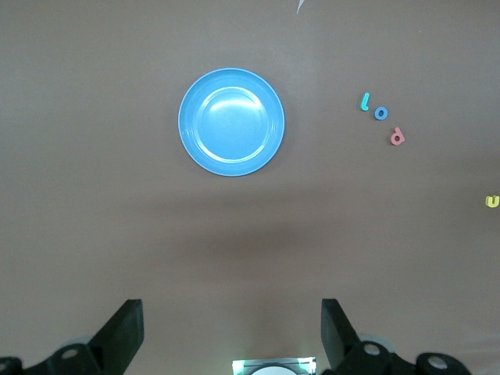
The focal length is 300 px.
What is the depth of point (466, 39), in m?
0.567
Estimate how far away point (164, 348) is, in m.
0.689
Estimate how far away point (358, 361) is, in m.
0.098
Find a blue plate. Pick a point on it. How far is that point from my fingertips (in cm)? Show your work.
Where the fingertips would meet: at (233, 305), depth ~ 16.4 cm
Blue plate: at (231, 116), depth ~ 58.1 cm
Ahead = object depth - fingertip depth = 58.1 - 16.4 = 41.7 cm
Right of the fingertips ~ -3.0 cm
Down from the fingertips ~ -20.4 cm
Distance = sqrt(ahead**2 + right**2 + down**2) = sqrt(41.7**2 + (-3.0)**2 + (-20.4)**2) = 46.5 cm
